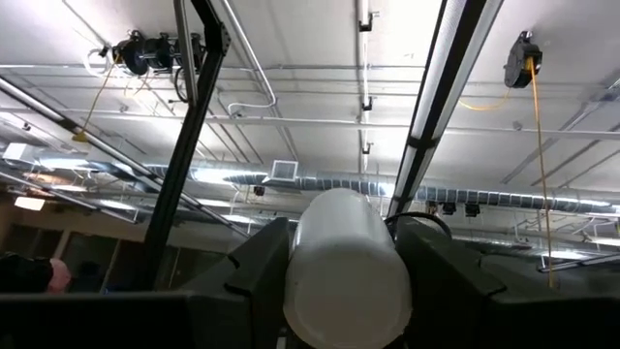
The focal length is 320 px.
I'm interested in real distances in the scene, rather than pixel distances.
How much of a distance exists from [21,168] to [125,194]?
4.588 feet

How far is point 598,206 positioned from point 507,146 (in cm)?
133.1

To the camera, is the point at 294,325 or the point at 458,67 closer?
the point at 294,325

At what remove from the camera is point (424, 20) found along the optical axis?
1.993 m

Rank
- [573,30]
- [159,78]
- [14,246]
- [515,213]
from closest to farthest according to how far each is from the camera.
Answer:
[573,30], [159,78], [515,213], [14,246]

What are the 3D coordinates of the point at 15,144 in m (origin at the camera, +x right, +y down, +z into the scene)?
(-4.144, -0.434, 4.299)

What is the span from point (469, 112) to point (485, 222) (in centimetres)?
237.0

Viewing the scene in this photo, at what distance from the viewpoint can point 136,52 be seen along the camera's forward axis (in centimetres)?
252.5

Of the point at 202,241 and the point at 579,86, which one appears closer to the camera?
the point at 579,86

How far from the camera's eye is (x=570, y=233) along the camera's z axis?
4.475 m

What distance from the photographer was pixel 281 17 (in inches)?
86.78

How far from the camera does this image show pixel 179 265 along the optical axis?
564.2 cm

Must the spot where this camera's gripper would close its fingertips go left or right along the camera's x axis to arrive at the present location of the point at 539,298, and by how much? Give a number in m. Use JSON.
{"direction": "right", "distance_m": 0.028}

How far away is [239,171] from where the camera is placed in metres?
4.211

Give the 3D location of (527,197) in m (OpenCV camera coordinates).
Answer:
(2.524, 0.249, 3.601)

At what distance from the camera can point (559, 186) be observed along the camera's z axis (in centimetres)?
368.8

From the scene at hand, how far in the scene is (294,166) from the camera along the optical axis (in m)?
4.058

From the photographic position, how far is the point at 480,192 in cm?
375.4

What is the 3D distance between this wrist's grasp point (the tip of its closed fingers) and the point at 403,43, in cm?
238.2

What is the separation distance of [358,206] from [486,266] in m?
0.048

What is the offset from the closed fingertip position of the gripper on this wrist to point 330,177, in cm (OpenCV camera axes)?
(23.4, 0.6, 383.9)

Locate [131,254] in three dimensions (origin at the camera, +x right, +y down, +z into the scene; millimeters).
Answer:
(-3200, 1393, 5481)

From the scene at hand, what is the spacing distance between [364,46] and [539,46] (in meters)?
1.172

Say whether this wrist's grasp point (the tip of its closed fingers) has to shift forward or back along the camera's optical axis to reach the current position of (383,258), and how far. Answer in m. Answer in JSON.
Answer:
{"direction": "back", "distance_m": 0.026}

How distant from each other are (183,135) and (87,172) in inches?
197.96

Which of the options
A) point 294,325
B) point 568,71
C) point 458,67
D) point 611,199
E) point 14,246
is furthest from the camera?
point 14,246

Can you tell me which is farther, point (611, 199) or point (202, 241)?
point (202, 241)
